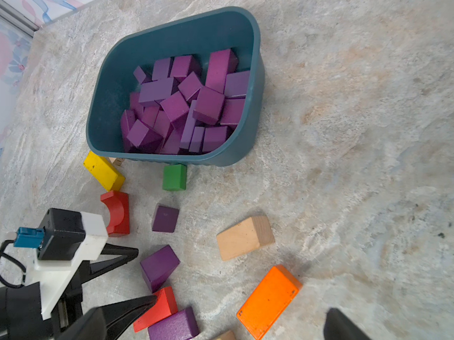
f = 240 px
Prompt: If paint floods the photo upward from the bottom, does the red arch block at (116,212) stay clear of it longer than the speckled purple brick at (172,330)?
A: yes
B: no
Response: A

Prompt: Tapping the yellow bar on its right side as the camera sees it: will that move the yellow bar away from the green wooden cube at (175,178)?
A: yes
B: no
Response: A

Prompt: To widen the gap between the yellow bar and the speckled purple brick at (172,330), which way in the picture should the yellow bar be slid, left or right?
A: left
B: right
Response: A

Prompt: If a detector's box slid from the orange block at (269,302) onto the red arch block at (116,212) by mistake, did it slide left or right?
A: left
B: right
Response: A

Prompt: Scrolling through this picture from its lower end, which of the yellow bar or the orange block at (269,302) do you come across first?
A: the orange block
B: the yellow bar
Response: A

